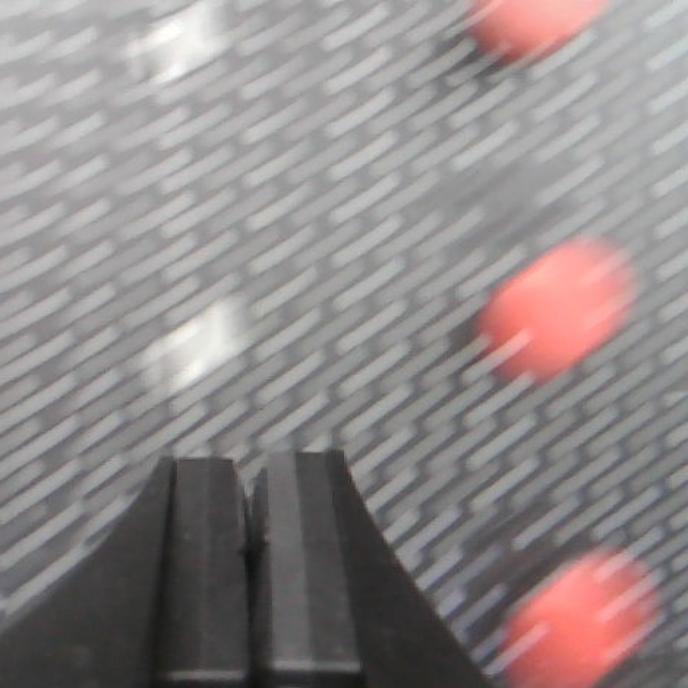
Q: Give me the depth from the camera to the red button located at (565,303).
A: Estimated at 26.6 centimeters.
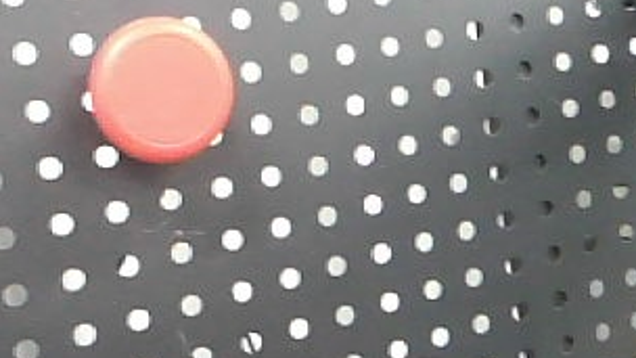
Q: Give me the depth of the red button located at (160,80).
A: Estimated at 27.7 centimeters.
